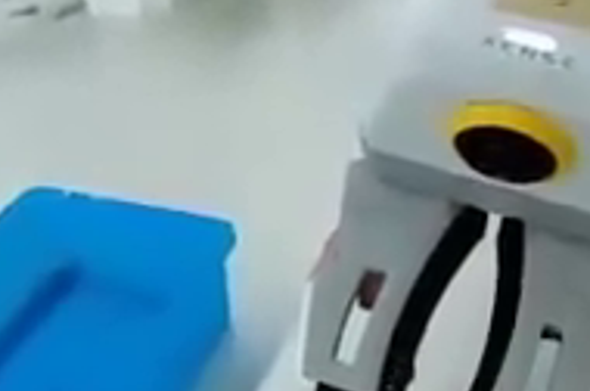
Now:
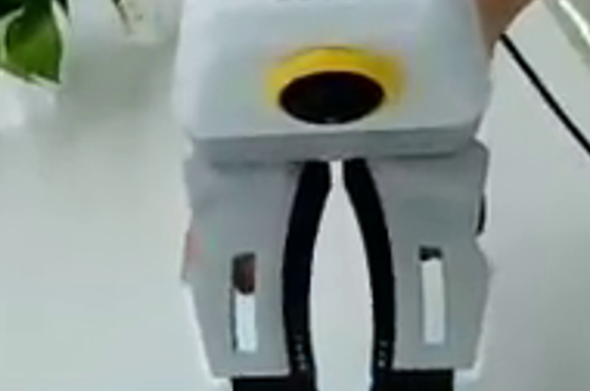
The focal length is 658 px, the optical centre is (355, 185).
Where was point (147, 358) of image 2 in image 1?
[178, 198]
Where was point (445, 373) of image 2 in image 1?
moved
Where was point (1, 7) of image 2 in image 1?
out of view
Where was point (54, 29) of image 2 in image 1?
out of view
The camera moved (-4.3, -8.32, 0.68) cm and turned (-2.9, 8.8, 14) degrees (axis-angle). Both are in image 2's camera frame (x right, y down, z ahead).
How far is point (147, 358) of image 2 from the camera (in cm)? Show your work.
Match in image 1: (178, 198)
Lens distortion: too large to triangulate
Depth by eye ≈ 37.8 cm
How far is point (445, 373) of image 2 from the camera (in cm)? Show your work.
Match in image 1: it moved, so can't triangulate
Depth by eye ≈ 16.5 cm
